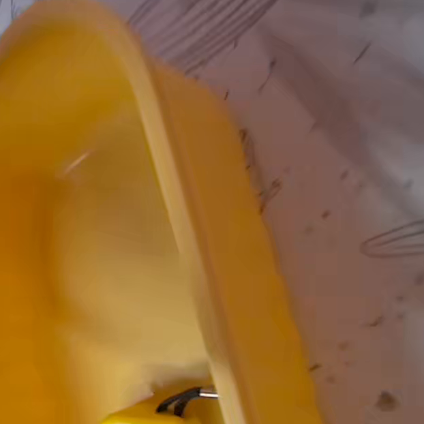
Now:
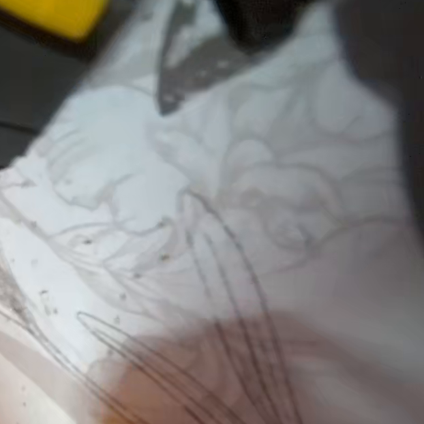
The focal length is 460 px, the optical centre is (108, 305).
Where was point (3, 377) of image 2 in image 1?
out of view
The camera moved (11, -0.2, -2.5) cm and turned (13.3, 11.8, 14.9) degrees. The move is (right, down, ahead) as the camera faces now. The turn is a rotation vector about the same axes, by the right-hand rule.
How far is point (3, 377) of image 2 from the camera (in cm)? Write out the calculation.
Match in image 1: out of view, so can't triangulate
Estimated depth ≈ 14.6 cm
